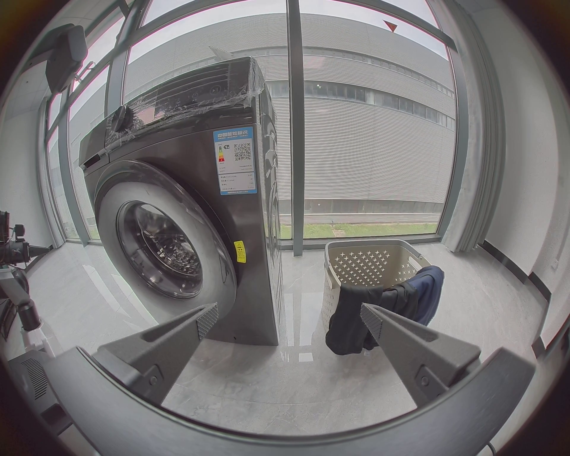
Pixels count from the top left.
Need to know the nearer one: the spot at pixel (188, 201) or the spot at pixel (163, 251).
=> The spot at pixel (188, 201) sits closer.
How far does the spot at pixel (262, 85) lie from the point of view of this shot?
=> Around 201 millimetres.
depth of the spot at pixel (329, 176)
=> Roughly 1005 millimetres.
